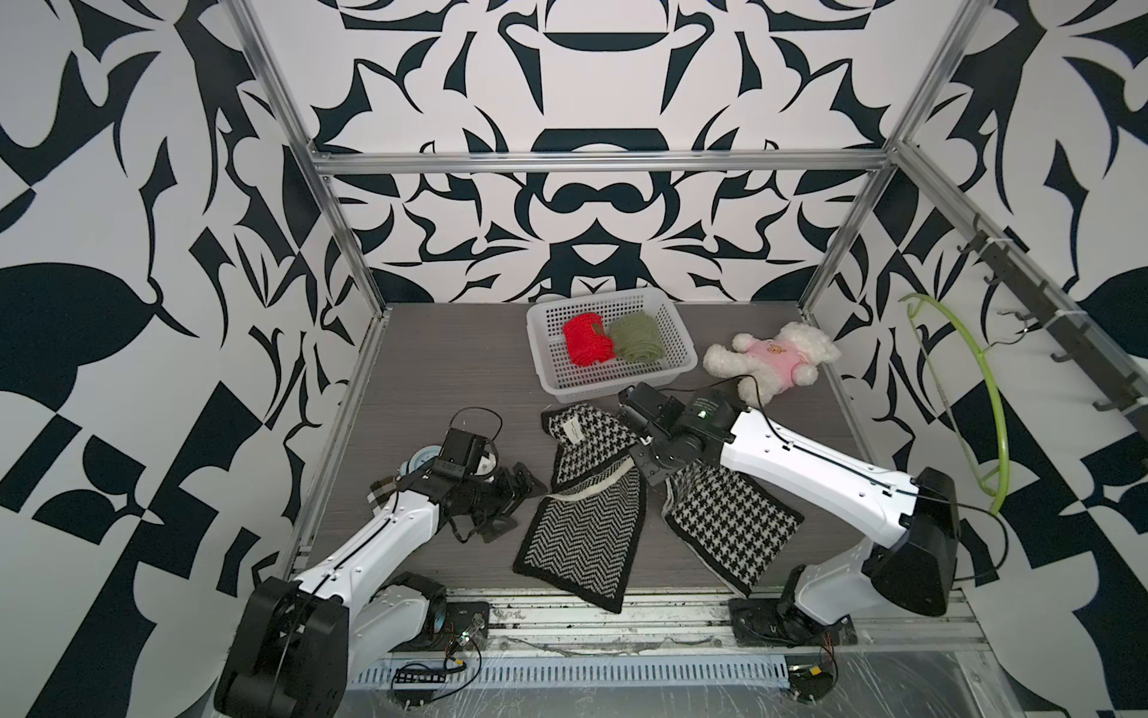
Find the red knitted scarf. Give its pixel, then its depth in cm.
(586, 347), 104.1 cm
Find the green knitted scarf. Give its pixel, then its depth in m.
(637, 337), 1.061 m
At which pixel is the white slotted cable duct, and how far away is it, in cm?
(714, 669), 72.3 cm
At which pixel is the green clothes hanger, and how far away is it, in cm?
(1001, 499), 65.6 cm
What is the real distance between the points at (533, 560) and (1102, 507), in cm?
80.7
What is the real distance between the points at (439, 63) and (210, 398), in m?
0.678
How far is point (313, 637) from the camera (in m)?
0.401
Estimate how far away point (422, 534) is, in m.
0.570
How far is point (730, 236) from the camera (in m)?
1.121
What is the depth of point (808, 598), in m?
0.619
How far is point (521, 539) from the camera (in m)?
0.841
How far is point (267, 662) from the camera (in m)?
0.419
